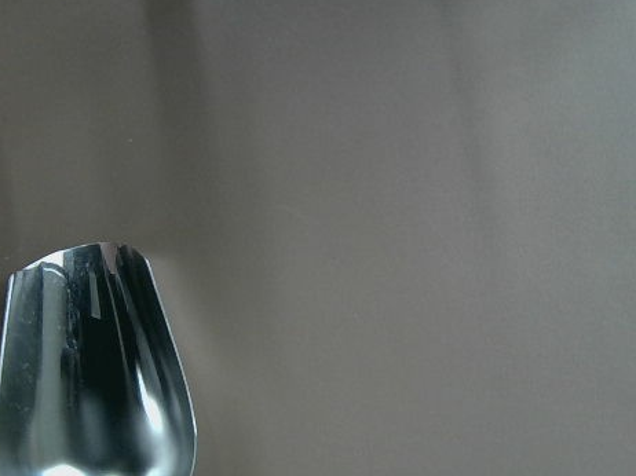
> The steel scoop near x=95, y=391 — depth, in mm? A rough figure will do.
301
> Is point x=518, y=351 nearer than 600 millimetres to the camera or not? Answer yes or no.
Yes
> Could you estimate how far point x=186, y=52 is from the camera, in mm? A rough figure will do.
333
> Estimate the camera's range to point x=266, y=387. (in mm) A rough figure will do.
327
> What's the z-distance of point x=141, y=13 from the camera, in mm? A rough figure will do.
334
> What's the camera depth reading for point x=482, y=383, in mm? A rough figure will do.
326
> Any idea how far the steel scoop near x=95, y=391 is from point x=141, y=13, in mm? A rough figure will do.
193
